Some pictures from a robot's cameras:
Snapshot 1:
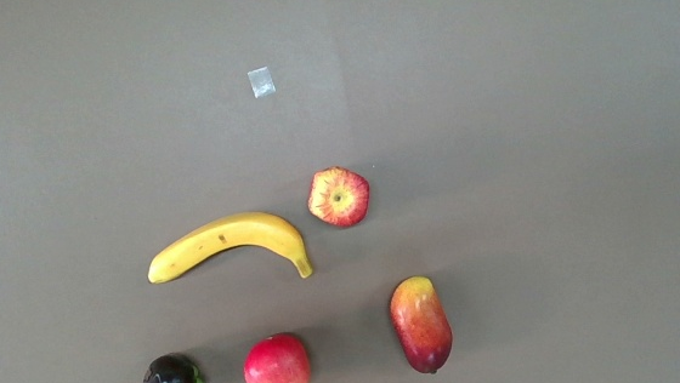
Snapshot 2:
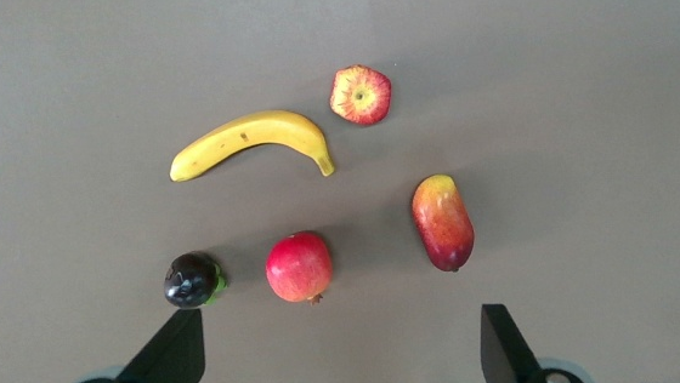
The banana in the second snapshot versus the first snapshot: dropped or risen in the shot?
risen
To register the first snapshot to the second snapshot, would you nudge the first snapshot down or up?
up
